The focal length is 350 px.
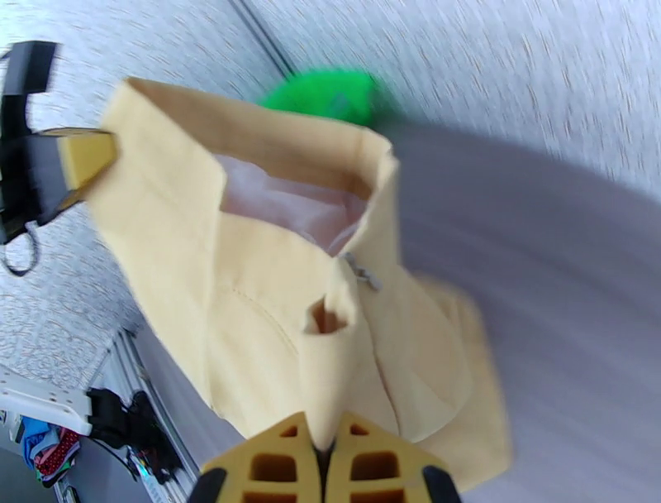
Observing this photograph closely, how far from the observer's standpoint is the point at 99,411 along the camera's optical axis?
403mm

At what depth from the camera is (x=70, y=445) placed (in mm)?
552

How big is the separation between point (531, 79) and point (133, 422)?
805 millimetres

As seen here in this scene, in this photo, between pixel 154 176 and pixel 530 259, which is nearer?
pixel 154 176

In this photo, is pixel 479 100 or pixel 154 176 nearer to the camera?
pixel 154 176

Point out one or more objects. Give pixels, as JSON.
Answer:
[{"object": "cloth", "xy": [273, 289]}]

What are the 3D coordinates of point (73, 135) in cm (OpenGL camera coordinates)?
(-15.9, 7.4, -15.9)

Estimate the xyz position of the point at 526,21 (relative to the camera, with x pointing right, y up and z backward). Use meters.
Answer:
(0.248, 0.293, -0.297)

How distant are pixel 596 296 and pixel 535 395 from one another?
0.137 m

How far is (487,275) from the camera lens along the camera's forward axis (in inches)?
15.66

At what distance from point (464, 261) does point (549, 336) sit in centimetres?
14.9

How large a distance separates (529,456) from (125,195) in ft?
1.385

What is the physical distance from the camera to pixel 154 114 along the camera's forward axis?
0.551ft

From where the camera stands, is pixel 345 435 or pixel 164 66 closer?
pixel 345 435

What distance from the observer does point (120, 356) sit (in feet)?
2.182

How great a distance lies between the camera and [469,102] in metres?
0.496

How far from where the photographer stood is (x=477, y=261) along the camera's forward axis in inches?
16.27

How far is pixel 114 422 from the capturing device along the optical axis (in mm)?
410
